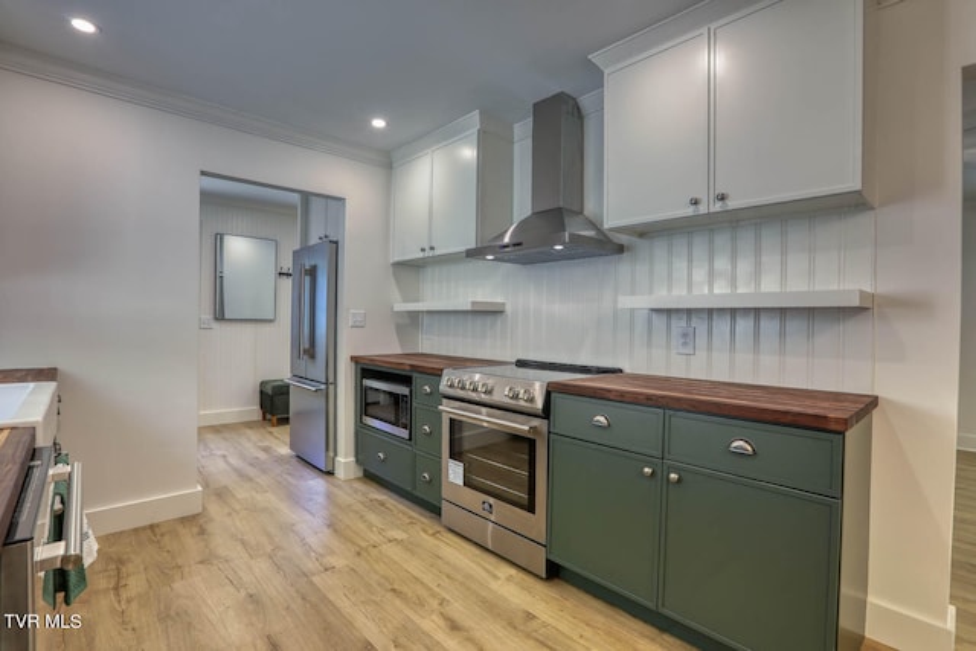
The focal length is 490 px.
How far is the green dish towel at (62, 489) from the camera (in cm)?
101.0
